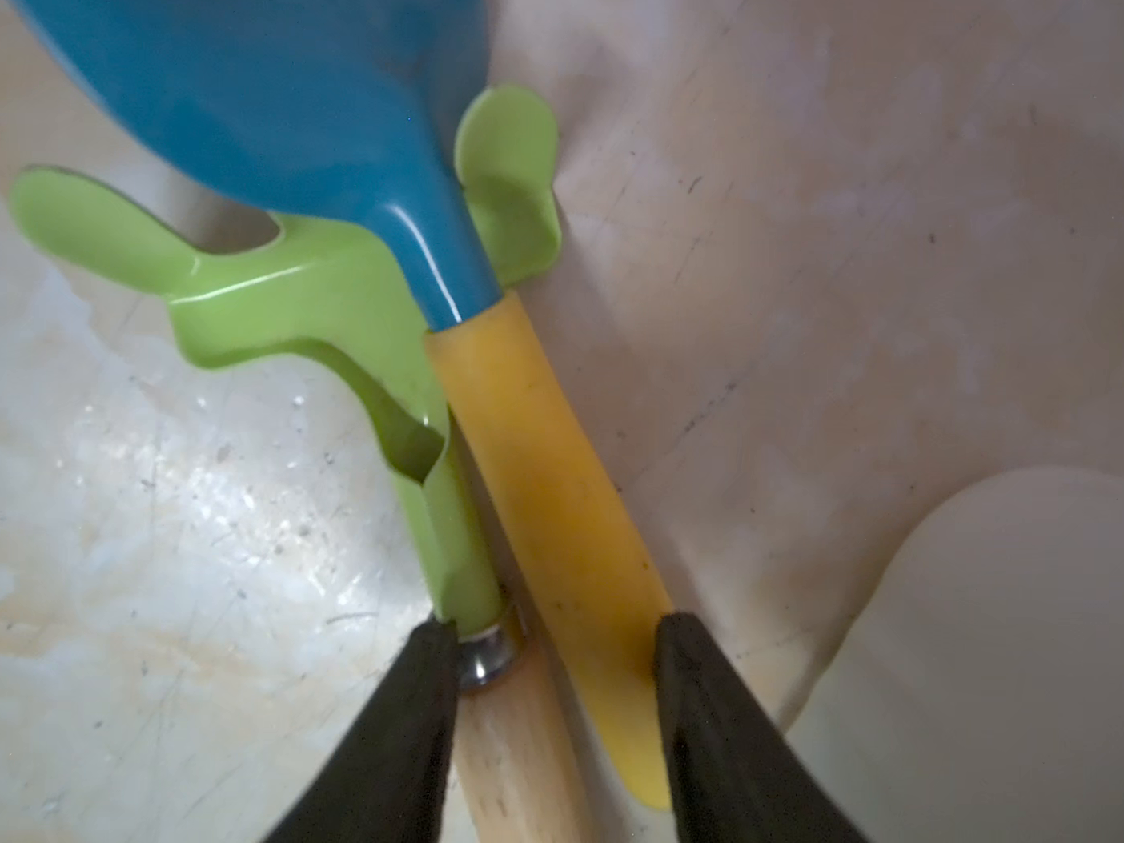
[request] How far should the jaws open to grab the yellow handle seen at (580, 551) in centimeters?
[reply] 2.1 cm
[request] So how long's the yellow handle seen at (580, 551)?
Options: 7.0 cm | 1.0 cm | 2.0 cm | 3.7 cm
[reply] 7.0 cm
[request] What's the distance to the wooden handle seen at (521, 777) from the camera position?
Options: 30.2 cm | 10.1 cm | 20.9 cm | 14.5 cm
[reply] 10.1 cm
